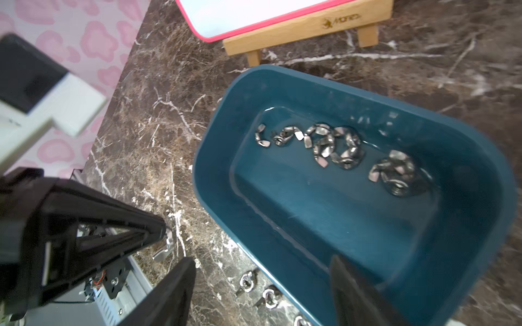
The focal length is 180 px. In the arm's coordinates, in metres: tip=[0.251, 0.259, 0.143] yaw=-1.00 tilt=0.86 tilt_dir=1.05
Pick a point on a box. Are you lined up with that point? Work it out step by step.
Box: pixel (325, 215)
Where the gripper would land, going straight down: (313, 242)
Error right in the picture ≈ 0.016 m
Error up in the picture ≈ 0.027 m
Picture right, in the arm's axes = (cos(yaw), sin(yaw)) = (cos(-1.00), sin(-1.00)) = (0.540, -0.841)
Picture up, in the arm's axes = (-sin(yaw), cos(yaw)) = (0.841, 0.540)
Move = error right · picture right + error up · picture up = 0.016 · (0.540, -0.841) + 0.027 · (0.841, 0.540) = (0.031, 0.001) m
Goal = tip + move = (0.251, 0.259) + (0.031, 0.001) = (0.282, 0.260) m
Distance to move = √(0.031² + 0.001²) = 0.031 m
Lined up (within 0.02 m)? 0.031 ≥ 0.02, so no
